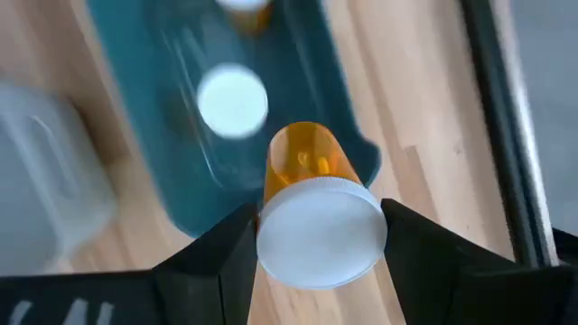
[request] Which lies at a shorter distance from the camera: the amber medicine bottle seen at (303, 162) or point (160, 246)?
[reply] The amber medicine bottle seen at (303, 162)
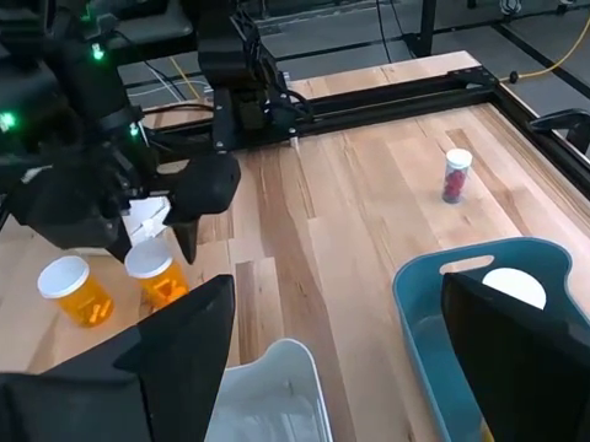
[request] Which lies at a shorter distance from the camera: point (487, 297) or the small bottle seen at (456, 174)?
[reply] Point (487, 297)
